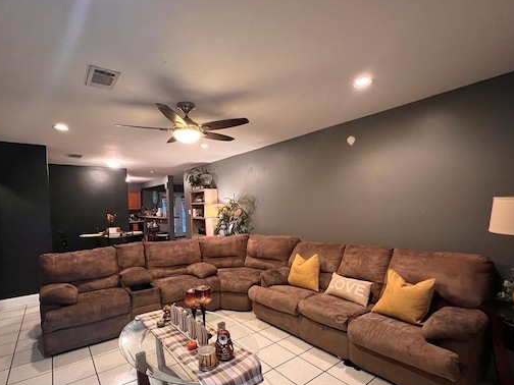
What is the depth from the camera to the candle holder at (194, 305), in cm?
207.8
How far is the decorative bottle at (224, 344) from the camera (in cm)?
171.8
